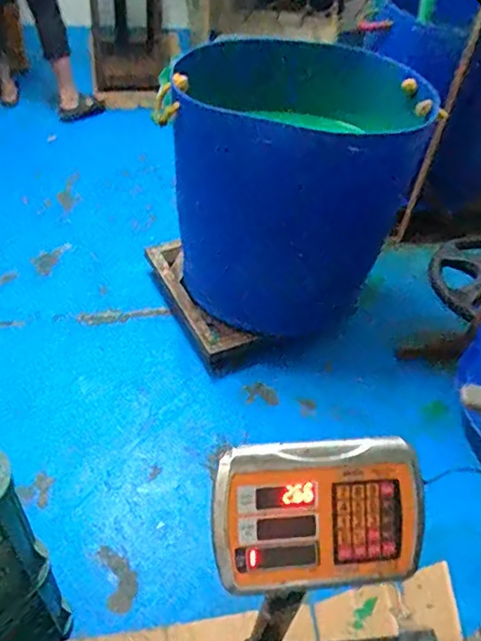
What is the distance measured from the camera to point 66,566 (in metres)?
1.19

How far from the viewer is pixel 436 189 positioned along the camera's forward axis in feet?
6.48

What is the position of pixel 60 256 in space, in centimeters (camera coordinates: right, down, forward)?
(-61.6, -21.9, 190.3)

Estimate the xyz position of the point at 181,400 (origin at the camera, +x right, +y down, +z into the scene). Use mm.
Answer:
(-165, 223, 1553)

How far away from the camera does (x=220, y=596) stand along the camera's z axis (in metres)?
1.19

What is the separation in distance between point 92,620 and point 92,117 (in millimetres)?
2118

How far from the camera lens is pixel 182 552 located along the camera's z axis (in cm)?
124.7

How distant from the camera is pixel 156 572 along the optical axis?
1.21 meters

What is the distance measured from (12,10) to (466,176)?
6.429 ft

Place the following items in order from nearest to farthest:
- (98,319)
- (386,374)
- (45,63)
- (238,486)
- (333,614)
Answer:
(238,486) → (333,614) → (386,374) → (98,319) → (45,63)

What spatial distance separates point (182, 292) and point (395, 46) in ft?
3.28

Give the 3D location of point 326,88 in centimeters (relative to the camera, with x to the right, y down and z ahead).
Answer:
(25.2, -67.5, 166.3)

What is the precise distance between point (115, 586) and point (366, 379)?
2.706 feet

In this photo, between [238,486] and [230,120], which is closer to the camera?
[238,486]

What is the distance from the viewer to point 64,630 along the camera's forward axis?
108.2 cm

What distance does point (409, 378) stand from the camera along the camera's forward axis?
5.073 ft

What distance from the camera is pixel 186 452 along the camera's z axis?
4.667 feet

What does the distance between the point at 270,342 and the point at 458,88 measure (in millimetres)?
959

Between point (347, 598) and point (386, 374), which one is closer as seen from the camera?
point (347, 598)

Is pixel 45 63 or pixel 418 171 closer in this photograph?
pixel 418 171

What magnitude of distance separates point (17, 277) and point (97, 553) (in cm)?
96.5

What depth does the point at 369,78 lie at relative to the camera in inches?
62.16

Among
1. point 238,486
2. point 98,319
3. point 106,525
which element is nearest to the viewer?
point 238,486
